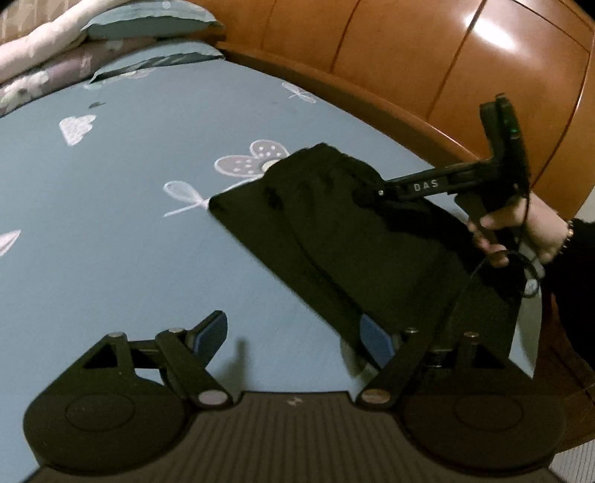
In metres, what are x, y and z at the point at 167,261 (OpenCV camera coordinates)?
(-0.110, 0.009, 0.220)

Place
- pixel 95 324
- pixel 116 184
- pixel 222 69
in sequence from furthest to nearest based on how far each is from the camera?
pixel 222 69 → pixel 116 184 → pixel 95 324

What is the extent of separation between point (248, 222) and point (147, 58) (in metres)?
0.716

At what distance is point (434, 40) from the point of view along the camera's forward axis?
373 mm

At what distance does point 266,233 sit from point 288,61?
0.589 m

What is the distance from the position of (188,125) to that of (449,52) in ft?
1.646

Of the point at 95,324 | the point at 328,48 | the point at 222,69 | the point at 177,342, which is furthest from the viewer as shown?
the point at 222,69

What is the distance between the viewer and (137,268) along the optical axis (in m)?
0.208

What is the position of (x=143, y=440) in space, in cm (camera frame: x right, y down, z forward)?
(-3.1, 3.9, 4.0)

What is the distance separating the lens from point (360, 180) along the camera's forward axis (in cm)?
28.8

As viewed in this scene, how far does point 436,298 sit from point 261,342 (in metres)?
0.157

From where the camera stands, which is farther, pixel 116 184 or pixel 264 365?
pixel 116 184

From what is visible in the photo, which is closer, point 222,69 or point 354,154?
point 354,154

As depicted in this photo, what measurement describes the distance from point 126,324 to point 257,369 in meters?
0.104

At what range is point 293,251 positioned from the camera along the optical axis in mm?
232

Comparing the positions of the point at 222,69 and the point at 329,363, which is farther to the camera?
the point at 222,69

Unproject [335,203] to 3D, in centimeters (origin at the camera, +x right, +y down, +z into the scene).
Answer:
(3.8, -4.3, 25.0)

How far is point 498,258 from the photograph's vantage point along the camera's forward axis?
0.213 meters

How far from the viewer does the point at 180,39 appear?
630mm

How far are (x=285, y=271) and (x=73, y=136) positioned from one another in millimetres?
407

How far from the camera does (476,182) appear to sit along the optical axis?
19.3 cm

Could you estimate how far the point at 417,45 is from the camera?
1.315 feet

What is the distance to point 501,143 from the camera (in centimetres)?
16.8
